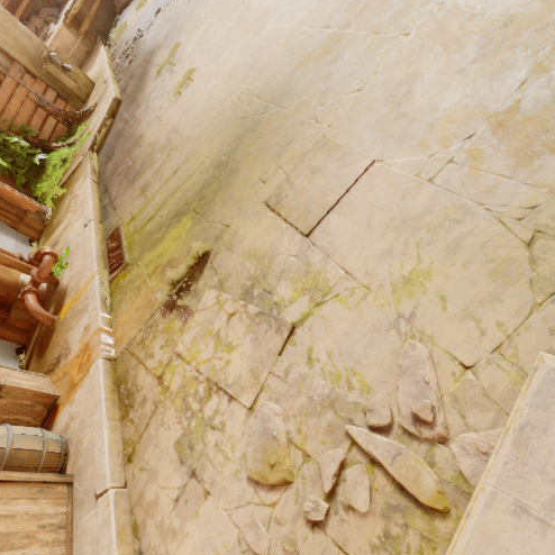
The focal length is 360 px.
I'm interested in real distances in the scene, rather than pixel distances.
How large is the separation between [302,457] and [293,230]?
191 centimetres

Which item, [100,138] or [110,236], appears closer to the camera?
[110,236]

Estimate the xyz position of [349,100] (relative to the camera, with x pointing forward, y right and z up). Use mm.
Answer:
(3689, 686, 1689)

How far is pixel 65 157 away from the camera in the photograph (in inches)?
339

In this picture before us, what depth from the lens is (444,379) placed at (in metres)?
2.07

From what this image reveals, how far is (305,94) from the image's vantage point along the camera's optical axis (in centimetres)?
419

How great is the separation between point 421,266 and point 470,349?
2.09 feet

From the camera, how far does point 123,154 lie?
7.00m

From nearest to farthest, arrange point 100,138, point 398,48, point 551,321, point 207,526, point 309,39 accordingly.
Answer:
point 551,321
point 207,526
point 398,48
point 309,39
point 100,138

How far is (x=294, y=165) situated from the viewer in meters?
3.74

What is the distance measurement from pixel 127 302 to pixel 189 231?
122cm

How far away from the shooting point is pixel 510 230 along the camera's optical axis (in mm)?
2258

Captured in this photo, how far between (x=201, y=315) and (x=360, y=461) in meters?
2.04

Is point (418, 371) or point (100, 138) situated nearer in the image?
point (418, 371)

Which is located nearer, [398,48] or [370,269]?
[370,269]

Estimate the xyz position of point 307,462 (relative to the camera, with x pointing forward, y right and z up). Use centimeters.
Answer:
(227, 19, -122)

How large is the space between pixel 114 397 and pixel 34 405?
1144mm

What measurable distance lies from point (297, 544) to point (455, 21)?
165 inches

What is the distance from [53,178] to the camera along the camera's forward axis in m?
8.42

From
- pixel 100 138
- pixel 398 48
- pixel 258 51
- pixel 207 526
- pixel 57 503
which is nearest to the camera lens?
pixel 207 526

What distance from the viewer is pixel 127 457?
3.25 meters

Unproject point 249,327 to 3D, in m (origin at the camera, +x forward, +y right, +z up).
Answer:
(3.09, -0.25, -0.44)

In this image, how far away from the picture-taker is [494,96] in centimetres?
276
